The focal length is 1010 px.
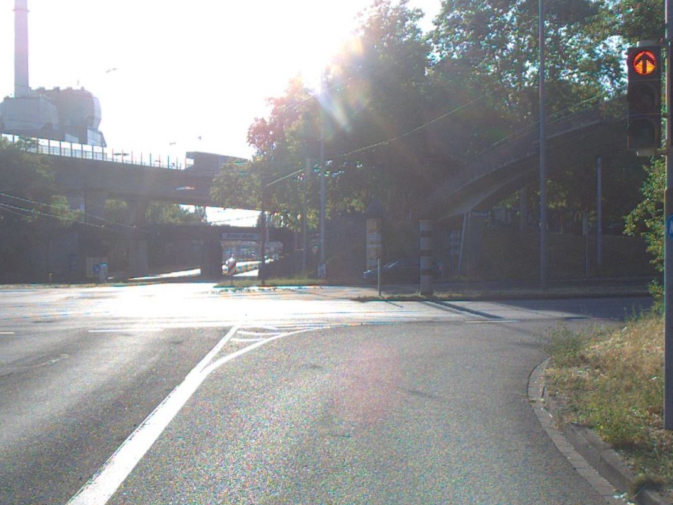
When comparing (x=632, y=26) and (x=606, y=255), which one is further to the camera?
(x=606, y=255)

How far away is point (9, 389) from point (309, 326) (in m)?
10.5

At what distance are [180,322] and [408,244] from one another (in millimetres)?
54046

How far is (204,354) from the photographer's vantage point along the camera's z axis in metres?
15.9

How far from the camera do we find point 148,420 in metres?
9.39

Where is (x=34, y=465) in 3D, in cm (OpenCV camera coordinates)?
(-220, 148, 736)

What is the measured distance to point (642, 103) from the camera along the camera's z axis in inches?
329

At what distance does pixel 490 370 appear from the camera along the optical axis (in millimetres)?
13949

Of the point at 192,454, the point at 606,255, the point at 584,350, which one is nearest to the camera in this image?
the point at 192,454

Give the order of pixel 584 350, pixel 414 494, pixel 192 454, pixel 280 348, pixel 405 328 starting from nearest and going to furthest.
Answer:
pixel 414 494, pixel 192 454, pixel 584 350, pixel 280 348, pixel 405 328

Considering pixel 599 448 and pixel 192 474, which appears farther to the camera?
pixel 599 448

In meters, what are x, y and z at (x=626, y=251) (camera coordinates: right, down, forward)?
(22.14, -0.04, 77.37)

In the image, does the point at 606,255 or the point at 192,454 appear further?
the point at 606,255

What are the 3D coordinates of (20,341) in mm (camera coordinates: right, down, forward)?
(-5601, 1503, 17921)

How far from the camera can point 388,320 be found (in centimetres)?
2357

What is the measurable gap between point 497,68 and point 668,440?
225ft

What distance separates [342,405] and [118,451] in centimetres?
318

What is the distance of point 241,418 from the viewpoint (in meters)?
9.63

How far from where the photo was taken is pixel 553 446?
27.8ft

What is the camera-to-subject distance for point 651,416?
8824 mm

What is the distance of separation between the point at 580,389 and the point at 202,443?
4427mm

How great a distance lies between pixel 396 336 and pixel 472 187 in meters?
50.8

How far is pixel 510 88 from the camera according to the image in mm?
74811
